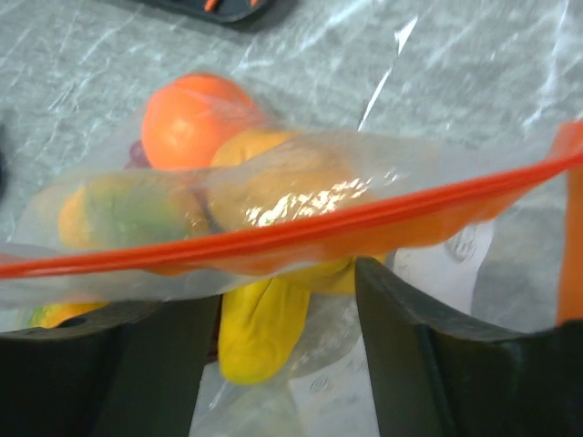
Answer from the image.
Operator: quick check: the spot at 76,54 or the spot at 130,367 closer to cam? Answer in a sentence.
Robot: The spot at 130,367 is closer.
Operator: The spot at 307,70 vs the spot at 38,23: is the first one farther from the camera?
Robot: no
Operator: Tell me the distance between the camera and the spot at 197,55. Measure in cm. Round it. Tell me briefly.
Robot: Somewhere near 29 centimeters.
